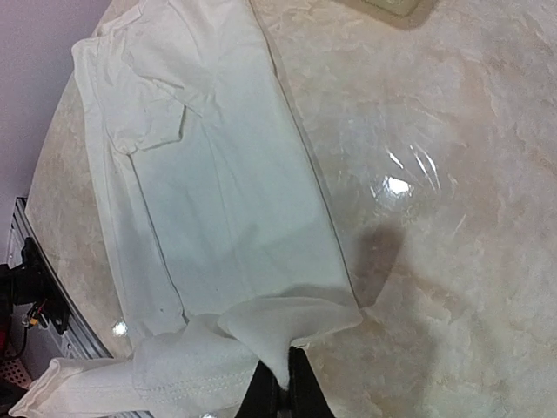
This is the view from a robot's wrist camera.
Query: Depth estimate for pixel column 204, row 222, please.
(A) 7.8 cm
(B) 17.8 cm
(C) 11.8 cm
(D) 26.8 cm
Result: D
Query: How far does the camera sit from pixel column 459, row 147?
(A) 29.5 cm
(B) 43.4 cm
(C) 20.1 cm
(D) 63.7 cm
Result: C
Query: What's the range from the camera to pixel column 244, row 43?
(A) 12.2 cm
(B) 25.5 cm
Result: B
